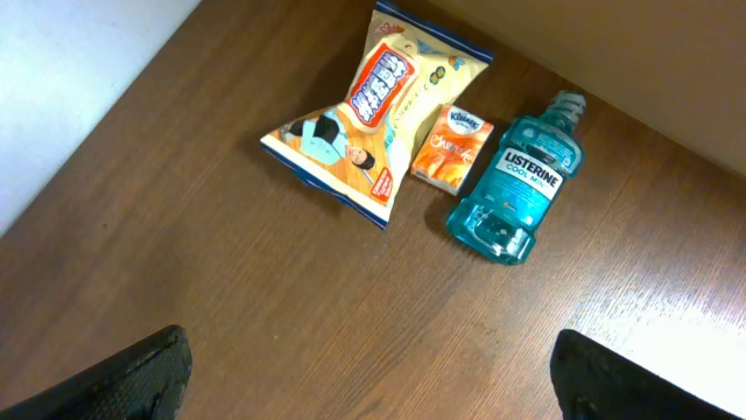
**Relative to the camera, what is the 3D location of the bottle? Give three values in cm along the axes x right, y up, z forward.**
(11.4, -1.0, 34.2)

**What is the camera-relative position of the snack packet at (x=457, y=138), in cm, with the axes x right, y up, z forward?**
(8.5, 6.8, 36.4)

